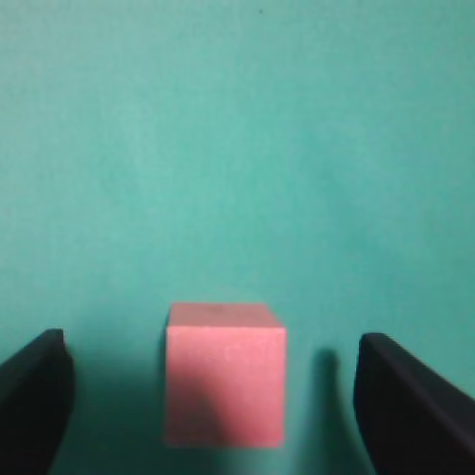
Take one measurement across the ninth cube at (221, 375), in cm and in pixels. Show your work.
True span ≈ 3.0 cm
Edges: (166, 375), (286, 375)
Apparent span = 286 - 166 = 120 px
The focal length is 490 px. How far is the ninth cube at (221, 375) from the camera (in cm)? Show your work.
Distance from the camera = focal length · true span / apparent span = 490 · 3.0 / 120 = 12.2 cm
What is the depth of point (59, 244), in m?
0.146
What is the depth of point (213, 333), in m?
0.120
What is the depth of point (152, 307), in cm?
14.8
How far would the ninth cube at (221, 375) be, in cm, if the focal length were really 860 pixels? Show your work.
Distance from the camera = focal length · true span / apparent span = 860 · 3.0 / 120 = 21.5 cm
